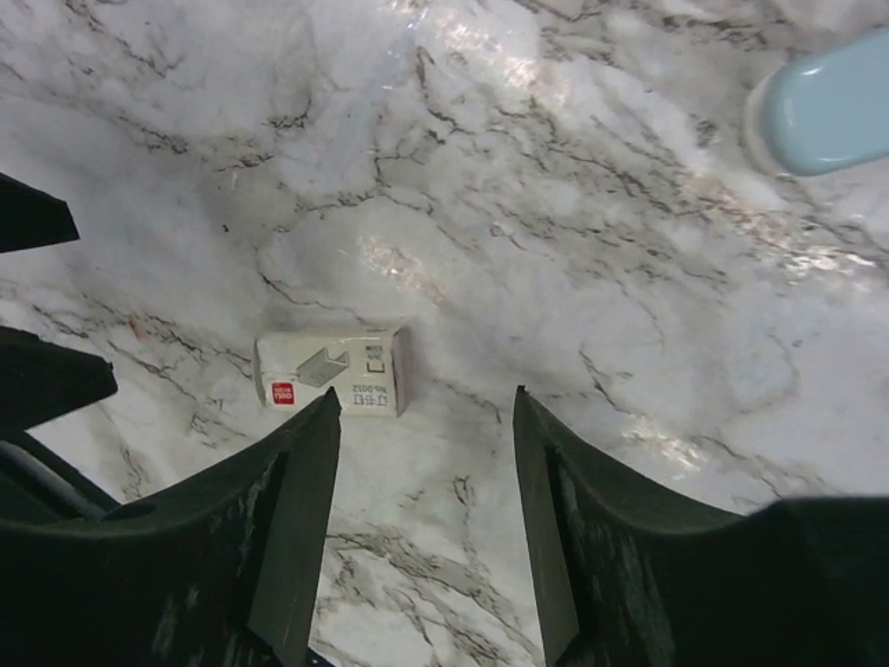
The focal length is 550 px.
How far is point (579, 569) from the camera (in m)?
0.074
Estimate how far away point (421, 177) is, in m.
0.188
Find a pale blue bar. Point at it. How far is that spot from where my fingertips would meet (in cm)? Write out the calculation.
Where the fingertips would meet: at (425, 408), depth ≈ 14.9 cm
Pale blue bar: at (820, 104), depth ≈ 12.4 cm
Forward = object depth - fingertip depth = 12.4 - 14.9 = -2.5 cm
Right of the fingertips ≈ 9.1 cm
Down from the fingertips ≈ -7.3 cm
Straight-line distance = √(forward² + right² + down²) = √((-2.5)² + 9.1² + (-7.3)²) = 11.9 cm
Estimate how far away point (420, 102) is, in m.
0.181
